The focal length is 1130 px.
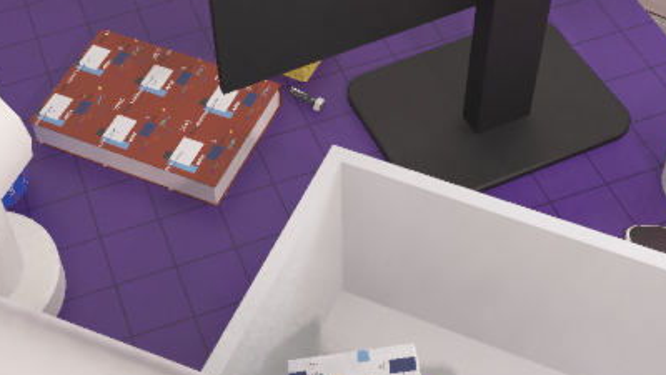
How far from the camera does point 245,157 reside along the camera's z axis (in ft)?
3.389

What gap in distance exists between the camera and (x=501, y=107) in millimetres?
1023

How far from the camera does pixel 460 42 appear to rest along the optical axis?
3.642 feet

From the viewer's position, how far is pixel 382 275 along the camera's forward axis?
900mm

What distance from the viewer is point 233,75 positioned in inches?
34.55

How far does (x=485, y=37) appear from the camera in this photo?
0.949 m

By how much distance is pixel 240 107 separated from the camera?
1.036m

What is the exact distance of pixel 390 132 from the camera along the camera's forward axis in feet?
3.411
